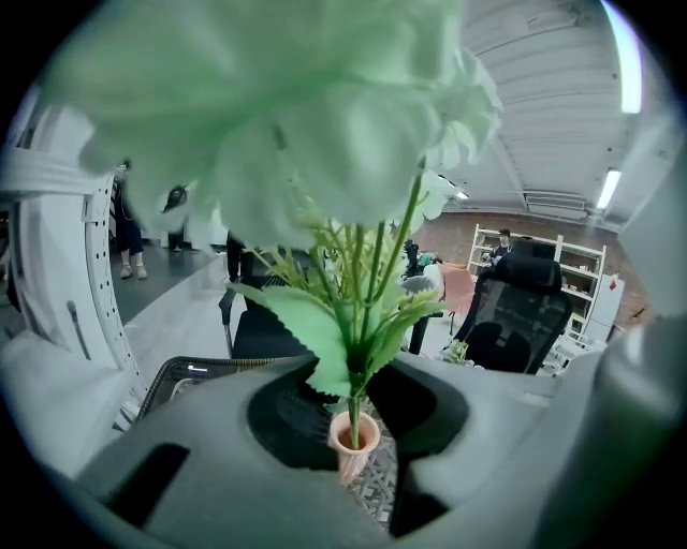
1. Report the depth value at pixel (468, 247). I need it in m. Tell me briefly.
That's 3.83m.
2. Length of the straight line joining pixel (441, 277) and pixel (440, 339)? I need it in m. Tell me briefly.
I'd say 0.84m.
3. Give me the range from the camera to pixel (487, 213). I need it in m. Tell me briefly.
About 3.45m from the camera.
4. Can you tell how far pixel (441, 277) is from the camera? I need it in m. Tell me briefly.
2.06m or so.
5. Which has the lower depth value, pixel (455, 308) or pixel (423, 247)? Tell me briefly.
Closer: pixel (455, 308)
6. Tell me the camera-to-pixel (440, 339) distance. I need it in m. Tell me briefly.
I'd estimate 1.81m.
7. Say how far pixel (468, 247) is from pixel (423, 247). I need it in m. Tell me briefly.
I get 1.39m.
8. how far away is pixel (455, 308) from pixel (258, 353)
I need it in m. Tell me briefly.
Somewhere around 2.26m.
